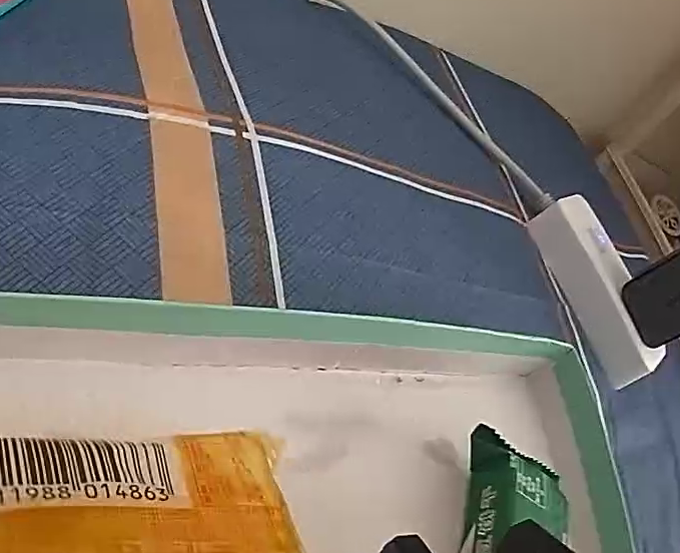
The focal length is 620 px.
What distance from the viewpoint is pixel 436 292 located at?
27.6cm

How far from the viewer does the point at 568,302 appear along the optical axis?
357mm

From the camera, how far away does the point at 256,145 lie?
258mm

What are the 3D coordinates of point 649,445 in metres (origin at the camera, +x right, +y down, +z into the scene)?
(0.199, 0.091, 0.341)

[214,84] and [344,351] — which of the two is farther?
[214,84]

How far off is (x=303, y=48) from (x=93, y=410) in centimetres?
25.0

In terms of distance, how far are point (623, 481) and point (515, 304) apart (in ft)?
0.376

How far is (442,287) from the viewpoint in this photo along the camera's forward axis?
281 mm

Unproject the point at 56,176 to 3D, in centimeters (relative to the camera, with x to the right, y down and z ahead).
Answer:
(-9.5, -3.7, 19.5)

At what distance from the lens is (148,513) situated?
0.110 meters

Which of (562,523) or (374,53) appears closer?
(562,523)

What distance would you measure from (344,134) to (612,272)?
183 mm

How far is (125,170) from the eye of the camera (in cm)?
21.3

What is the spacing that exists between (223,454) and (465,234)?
0.219 metres

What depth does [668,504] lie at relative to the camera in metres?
0.326

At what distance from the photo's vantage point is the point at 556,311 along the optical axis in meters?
0.341

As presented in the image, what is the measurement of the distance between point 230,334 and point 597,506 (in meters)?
0.185

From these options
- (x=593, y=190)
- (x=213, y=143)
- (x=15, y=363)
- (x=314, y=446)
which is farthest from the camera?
(x=593, y=190)

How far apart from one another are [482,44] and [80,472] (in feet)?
1.512

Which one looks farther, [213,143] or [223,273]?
[213,143]

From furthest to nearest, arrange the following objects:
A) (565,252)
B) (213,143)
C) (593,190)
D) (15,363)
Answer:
(593,190)
(565,252)
(213,143)
(15,363)

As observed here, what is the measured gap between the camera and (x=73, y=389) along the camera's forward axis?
158 millimetres

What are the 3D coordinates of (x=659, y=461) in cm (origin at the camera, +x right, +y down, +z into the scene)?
(20.9, 10.1, 34.0)
